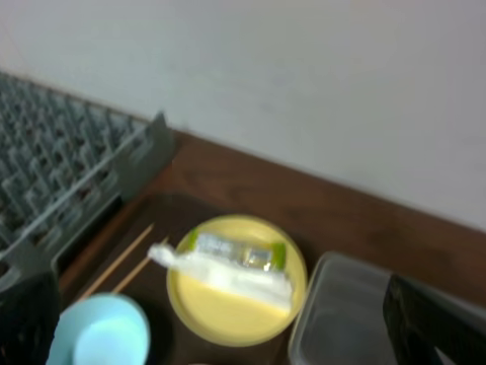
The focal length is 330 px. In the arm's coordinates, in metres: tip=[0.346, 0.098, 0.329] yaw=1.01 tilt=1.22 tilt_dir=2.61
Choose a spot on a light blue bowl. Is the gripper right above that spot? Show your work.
Light blue bowl: pixel (102, 336)
Going straight down, the gripper lands: below the picture
Offset right in the picture: about -0.164 m
Offset up in the picture: about 0.107 m
Picture right, in the arm's axes = (cos(yaw), sin(yaw)) = (cos(1.01), sin(1.01)) = (0.532, 0.847)
Picture up, in the arm's axes = (-sin(yaw), cos(yaw)) = (-0.847, 0.532)
Move = offset right * picture right + offset up * picture up = -0.164 * (0.532, 0.847) + 0.107 * (-0.847, 0.532) = (-0.178, -0.082) m
Goal = tip + move = (0.346, 0.098) + (-0.178, -0.082) = (0.168, 0.016) m
Length of the move = sqrt((-0.178)^2 + (-0.082)^2) = 0.196 m
Lined up (within 0.02 m)? 0.196 >= 0.02, so no
